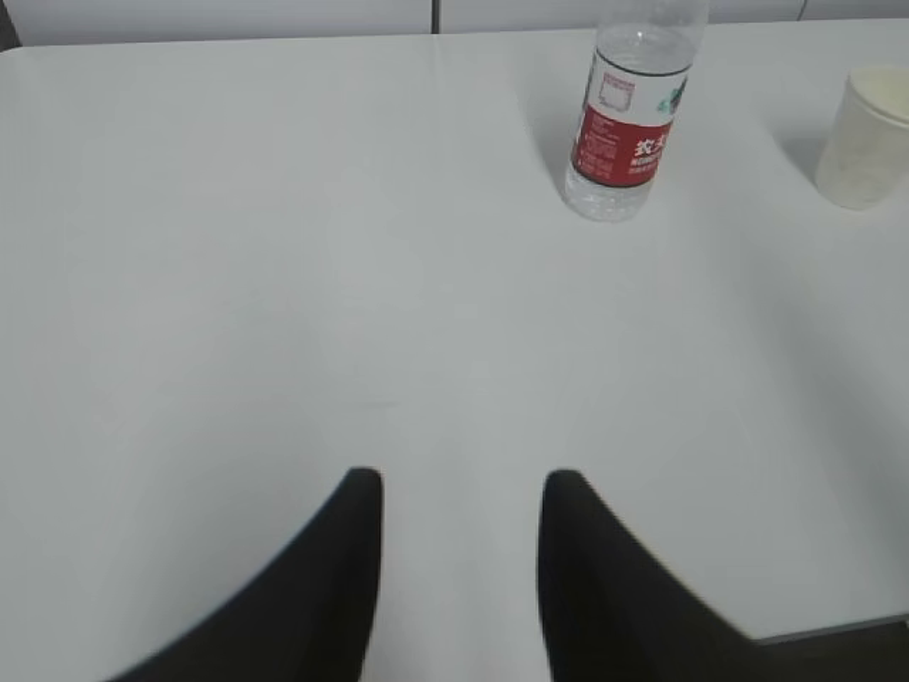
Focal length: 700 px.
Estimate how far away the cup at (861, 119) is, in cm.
50.6
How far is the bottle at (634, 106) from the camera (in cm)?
44.1
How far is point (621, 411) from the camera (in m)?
0.40
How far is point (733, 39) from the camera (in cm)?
70.1
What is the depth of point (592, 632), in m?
0.09
